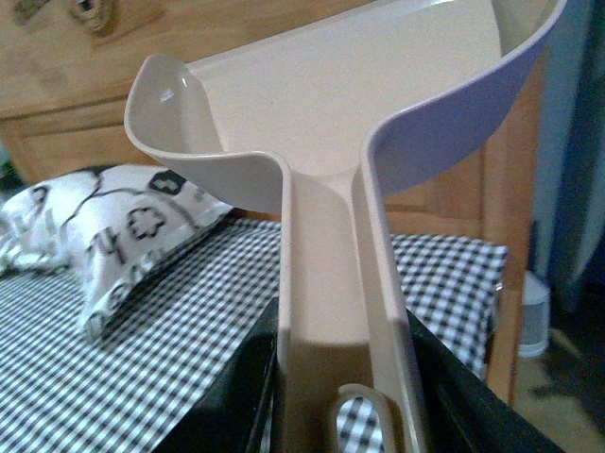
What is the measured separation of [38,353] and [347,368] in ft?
2.102

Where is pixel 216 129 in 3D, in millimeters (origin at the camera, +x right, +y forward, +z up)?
(-61, 267, 72)

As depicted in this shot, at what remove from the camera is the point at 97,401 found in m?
0.454

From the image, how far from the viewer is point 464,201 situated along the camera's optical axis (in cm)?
53.8

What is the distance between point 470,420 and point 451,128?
90 millimetres

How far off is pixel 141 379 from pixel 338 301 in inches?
18.23

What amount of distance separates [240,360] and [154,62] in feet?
0.842

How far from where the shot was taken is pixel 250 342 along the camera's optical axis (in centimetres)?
7.9

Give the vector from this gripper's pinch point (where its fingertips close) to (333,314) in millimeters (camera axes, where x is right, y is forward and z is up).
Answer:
(-1, -9, 1)

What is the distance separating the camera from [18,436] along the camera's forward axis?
43.2 centimetres

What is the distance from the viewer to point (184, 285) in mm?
636

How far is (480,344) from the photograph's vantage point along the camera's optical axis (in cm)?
42.1

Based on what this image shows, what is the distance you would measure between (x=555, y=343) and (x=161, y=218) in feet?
3.560

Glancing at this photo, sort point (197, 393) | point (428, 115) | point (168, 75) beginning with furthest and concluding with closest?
point (197, 393) > point (168, 75) > point (428, 115)

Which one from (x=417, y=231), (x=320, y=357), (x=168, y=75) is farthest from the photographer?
(x=417, y=231)

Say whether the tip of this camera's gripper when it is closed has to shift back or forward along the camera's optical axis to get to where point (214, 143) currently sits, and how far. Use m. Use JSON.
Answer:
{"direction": "forward", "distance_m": 0.159}

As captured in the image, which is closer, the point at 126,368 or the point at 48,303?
the point at 126,368

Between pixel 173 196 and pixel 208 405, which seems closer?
pixel 208 405

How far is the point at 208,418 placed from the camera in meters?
0.061

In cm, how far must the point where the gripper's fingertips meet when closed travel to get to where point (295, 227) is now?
2.5

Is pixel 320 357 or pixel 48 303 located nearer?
pixel 320 357

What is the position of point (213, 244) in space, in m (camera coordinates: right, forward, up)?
(-0.173, 0.734, -0.026)

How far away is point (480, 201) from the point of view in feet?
1.729

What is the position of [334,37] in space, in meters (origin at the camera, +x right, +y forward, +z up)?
(0.021, 0.244, 0.126)

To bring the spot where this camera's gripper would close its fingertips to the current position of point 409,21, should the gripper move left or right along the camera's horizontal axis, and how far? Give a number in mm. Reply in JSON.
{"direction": "right", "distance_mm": 56}

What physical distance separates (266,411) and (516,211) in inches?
21.24

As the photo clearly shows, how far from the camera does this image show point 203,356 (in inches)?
18.94
